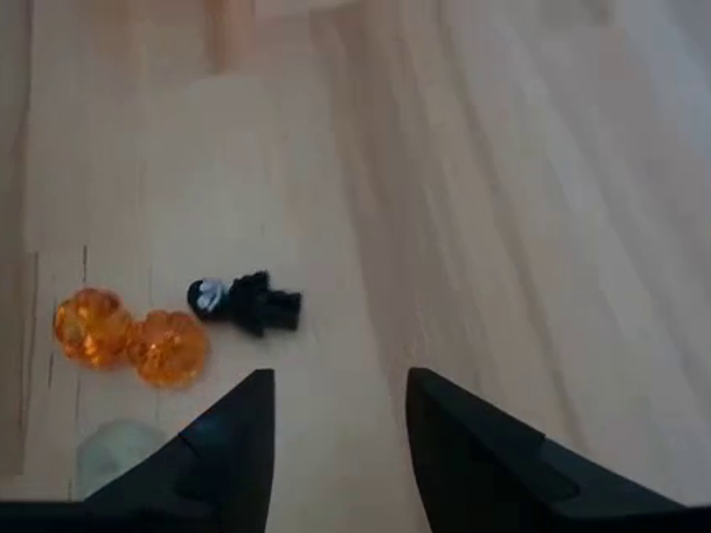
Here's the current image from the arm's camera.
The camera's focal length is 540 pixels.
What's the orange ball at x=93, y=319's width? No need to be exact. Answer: ~2 cm
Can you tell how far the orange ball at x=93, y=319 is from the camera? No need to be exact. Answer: ~16 cm
